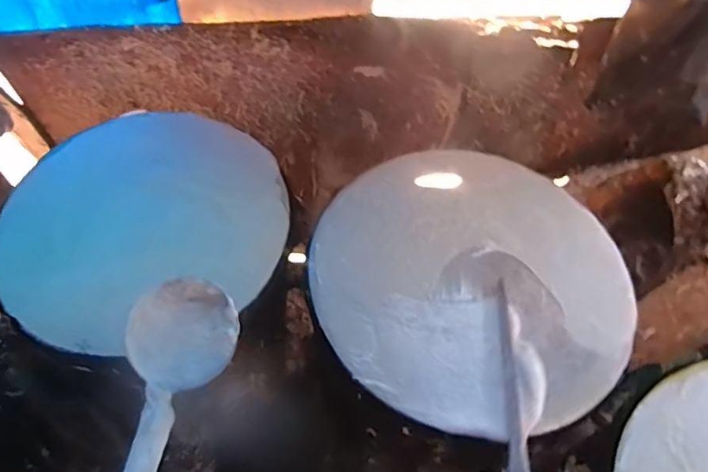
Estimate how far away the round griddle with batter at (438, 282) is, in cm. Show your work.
Edge pixels: (310, 299), (636, 299)
Actual span ≈ 39.3 cm
Apparent span = 636 − 310 = 326 px
Focal length ≈ 540 px
Distance = focal length × actual span ÷ apparent span = 540 × 39.3 ÷ 326 = 65.1 cm
